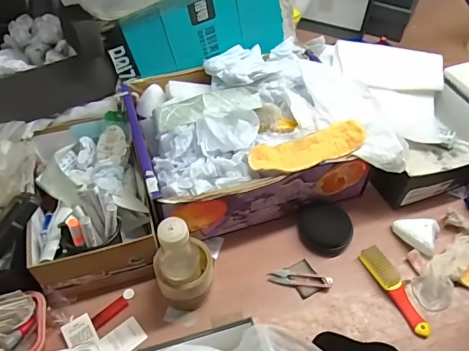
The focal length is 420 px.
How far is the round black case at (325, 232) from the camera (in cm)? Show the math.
Opposite edges: (297, 229), (353, 229)
True size parallel to the image plane ≈ 10.0 cm
Apparent size = 353 - 297 = 56 px
Depth = focal length · true size / apparent size = 420 · 10.0 / 56 = 75.0 cm
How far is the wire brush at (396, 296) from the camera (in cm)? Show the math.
Opposite edges: (365, 249), (430, 334)
True size parallel to the image plane ≈ 17.5 cm
Apparent size = √((430 - 365)² + (334 - 249)²) = 107 px
Depth = focal length · true size / apparent size = 420 · 17.5 / 107 = 68.7 cm
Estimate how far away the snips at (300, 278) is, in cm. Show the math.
Opposite edges: (267, 274), (332, 284)
True size parallel to the image plane ≈ 11.0 cm
Apparent size = √((332 - 267)² + (284 - 274)²) = 66 px
Depth = focal length · true size / apparent size = 420 · 11.0 / 66 = 70.0 cm
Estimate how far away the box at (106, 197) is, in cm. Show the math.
Opposite edges: (91, 126), (91, 295)
True size parallel to the image plane ≈ 29.2 cm
Apparent size = 295 - 126 = 169 px
Depth = focal length · true size / apparent size = 420 · 29.2 / 169 = 72.6 cm
